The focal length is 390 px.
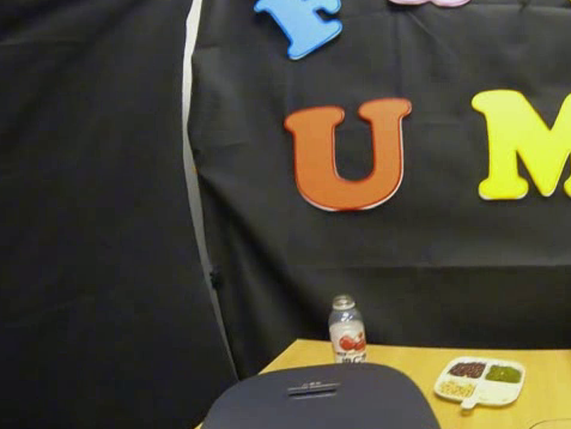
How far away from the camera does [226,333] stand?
1.062 metres

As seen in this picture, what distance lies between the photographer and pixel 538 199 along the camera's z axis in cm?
67.3

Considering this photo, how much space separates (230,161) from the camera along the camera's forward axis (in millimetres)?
1000

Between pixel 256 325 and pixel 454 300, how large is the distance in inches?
21.02

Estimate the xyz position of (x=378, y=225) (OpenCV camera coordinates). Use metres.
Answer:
(0.209, 0.028, 0.841)

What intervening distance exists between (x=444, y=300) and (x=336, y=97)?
595 mm

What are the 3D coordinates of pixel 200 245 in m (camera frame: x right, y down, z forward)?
(-0.243, 0.089, 1.064)

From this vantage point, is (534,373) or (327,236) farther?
(327,236)

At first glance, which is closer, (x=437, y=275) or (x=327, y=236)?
(x=437, y=275)

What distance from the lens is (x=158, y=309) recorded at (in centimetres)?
93.0

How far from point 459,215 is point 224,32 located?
87.9cm

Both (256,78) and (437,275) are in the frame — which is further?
(256,78)

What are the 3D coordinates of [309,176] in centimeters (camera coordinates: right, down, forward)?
(5.4, -10.2, 91.2)

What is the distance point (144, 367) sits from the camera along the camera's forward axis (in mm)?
876

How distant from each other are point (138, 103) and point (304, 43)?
1.472 ft

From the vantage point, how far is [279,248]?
37.78 inches

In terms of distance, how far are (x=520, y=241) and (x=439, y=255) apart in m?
0.182

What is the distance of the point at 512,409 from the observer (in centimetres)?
43.9

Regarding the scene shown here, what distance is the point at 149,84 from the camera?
36.66 inches

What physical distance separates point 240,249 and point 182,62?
0.630 m

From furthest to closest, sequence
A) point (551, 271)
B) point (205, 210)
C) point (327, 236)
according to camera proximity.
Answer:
point (205, 210) → point (327, 236) → point (551, 271)

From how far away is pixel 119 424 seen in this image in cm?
79.0

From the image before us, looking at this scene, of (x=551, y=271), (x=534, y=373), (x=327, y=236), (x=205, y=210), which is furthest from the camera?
(x=205, y=210)
